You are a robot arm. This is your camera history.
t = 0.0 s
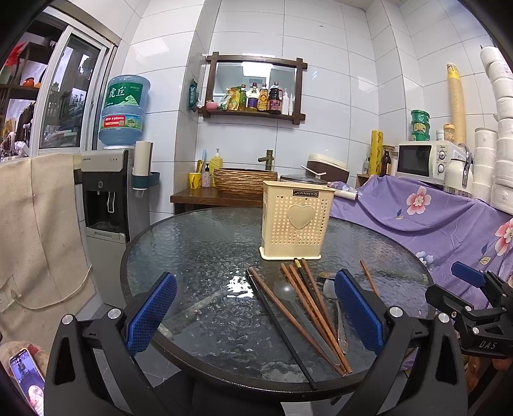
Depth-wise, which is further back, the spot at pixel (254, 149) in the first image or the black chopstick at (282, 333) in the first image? spot at pixel (254, 149) in the first image
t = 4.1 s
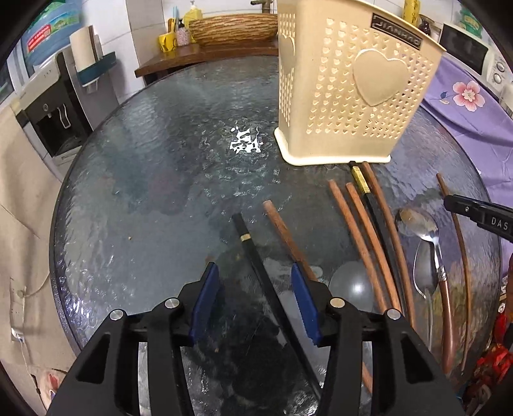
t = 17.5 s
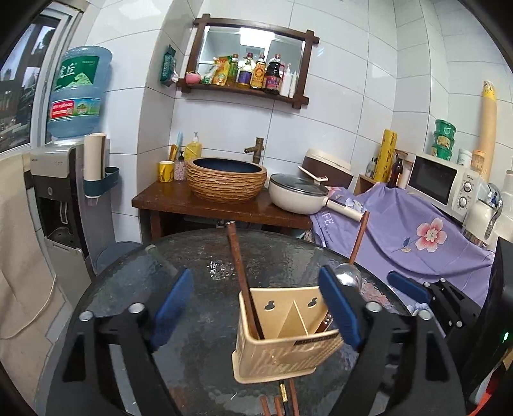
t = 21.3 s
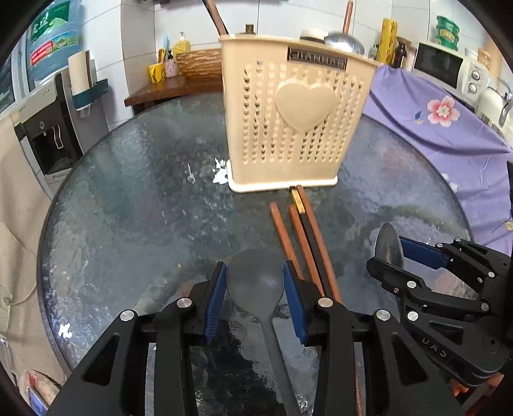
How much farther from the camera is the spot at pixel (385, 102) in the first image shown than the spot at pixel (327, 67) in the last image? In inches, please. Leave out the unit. 42
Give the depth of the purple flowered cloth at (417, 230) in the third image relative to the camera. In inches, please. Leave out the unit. 27
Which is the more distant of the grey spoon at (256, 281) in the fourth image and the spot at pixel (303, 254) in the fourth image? spot at pixel (303, 254) in the fourth image
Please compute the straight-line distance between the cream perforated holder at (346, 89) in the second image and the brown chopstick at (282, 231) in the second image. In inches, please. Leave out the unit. 5
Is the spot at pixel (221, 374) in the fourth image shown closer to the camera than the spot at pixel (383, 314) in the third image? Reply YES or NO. NO.
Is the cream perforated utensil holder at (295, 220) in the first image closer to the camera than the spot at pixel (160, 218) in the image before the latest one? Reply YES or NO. YES.
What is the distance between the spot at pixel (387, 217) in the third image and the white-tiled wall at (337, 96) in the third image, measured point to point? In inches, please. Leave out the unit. 32
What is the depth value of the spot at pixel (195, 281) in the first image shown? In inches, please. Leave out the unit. 12
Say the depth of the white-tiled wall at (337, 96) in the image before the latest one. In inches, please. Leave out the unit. 40
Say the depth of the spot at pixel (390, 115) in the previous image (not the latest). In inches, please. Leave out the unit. 42
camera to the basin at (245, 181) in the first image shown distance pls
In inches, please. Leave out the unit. 40
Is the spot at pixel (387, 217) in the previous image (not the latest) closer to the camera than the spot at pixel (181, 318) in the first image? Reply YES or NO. NO.
